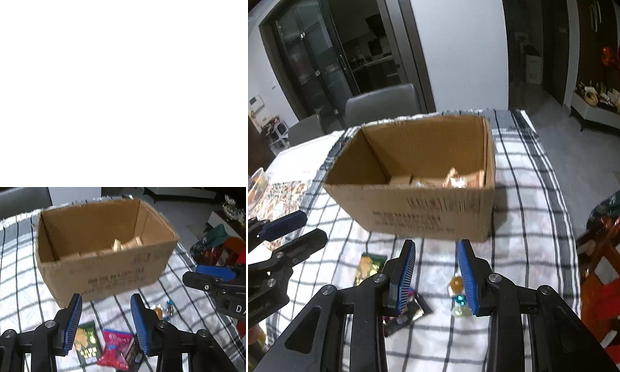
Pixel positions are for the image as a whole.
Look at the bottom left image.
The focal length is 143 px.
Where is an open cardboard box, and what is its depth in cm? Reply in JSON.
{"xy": [108, 265], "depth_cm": 21.1}
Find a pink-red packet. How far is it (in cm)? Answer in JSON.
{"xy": [116, 347], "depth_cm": 21.9}
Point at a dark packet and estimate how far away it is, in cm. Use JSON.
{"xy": [131, 361], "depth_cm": 21.4}
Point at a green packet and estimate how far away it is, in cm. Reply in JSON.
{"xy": [86, 342], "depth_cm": 23.4}
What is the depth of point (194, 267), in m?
0.38
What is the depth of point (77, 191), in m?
1.28
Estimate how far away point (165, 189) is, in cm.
198.2
